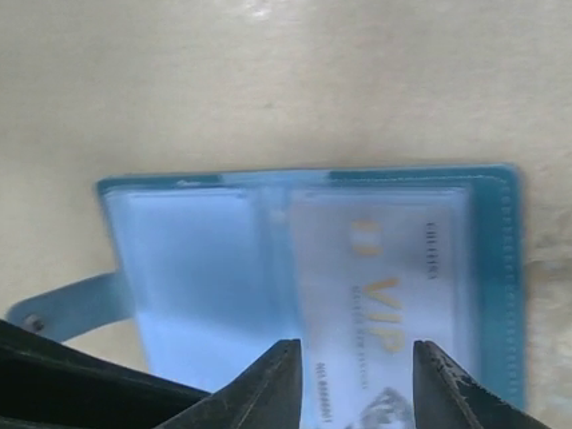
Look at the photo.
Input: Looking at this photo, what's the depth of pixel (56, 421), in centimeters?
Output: 15.8 centimeters
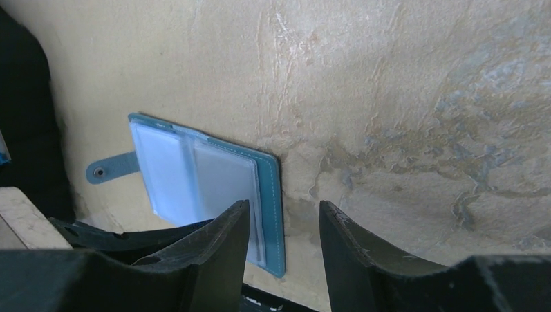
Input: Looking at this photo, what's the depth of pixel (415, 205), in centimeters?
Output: 13.9 centimeters
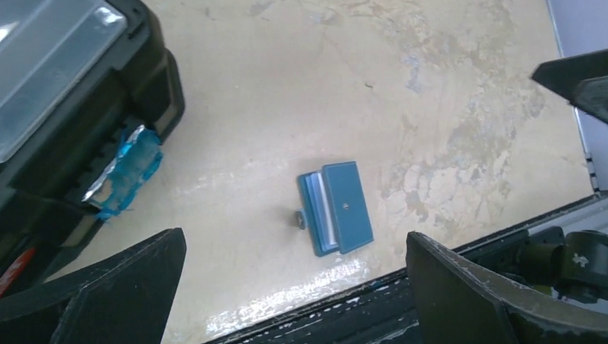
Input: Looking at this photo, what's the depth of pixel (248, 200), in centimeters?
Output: 43.7 centimeters
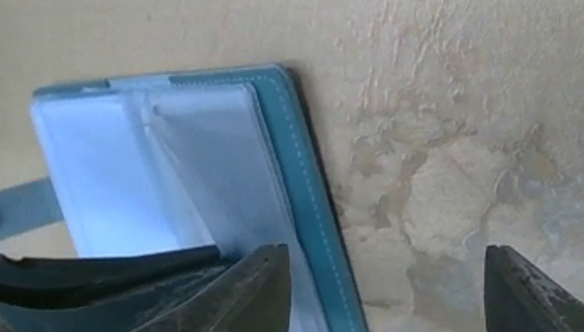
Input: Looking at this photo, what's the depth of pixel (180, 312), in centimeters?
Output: 10.5 centimeters
